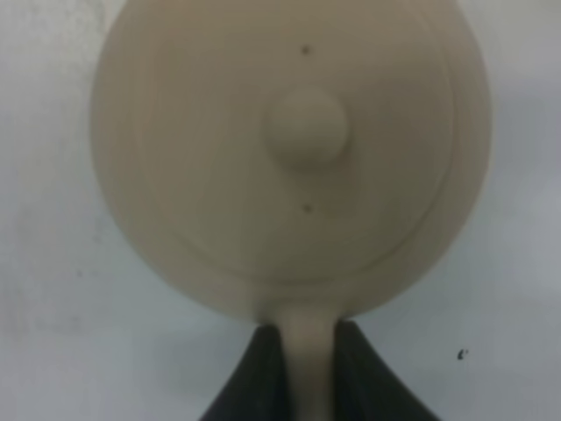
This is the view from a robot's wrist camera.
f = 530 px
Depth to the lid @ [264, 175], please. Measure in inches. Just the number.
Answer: 6.2
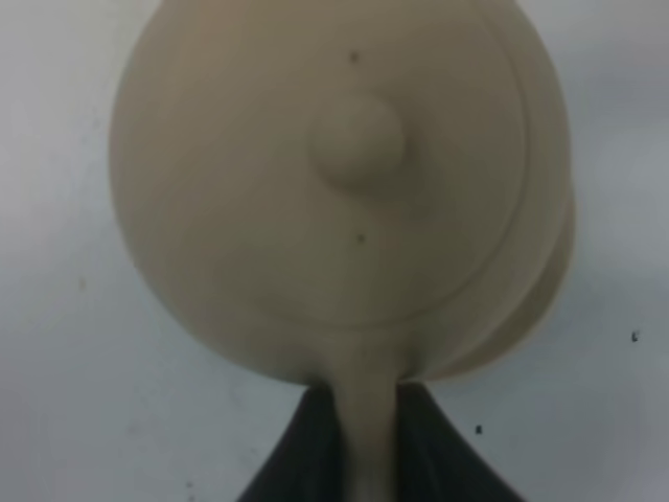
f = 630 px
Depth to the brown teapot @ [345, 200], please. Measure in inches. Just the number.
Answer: 5.4
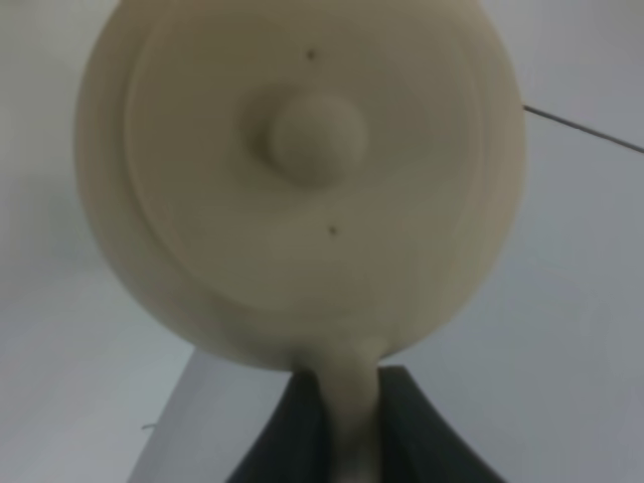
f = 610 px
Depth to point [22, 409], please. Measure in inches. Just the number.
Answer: 9.9
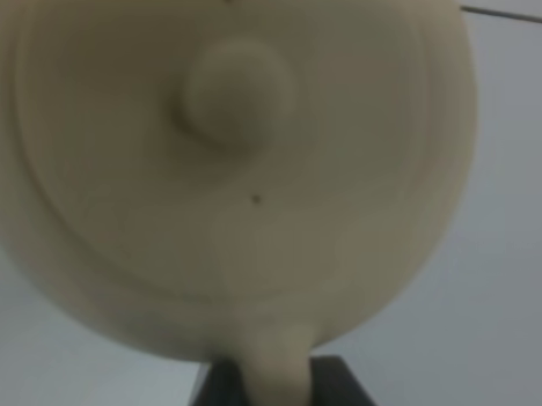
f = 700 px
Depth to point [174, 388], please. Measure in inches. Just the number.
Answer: 13.3
